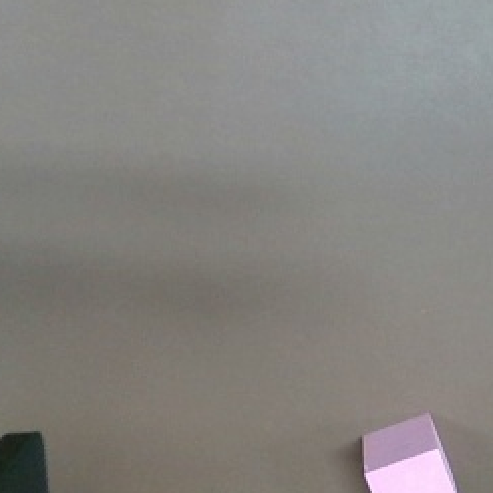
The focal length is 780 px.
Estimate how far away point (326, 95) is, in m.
0.624
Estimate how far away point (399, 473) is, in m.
0.591
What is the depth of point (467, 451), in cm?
65.0
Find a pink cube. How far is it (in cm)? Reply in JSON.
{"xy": [407, 465], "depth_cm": 59.1}
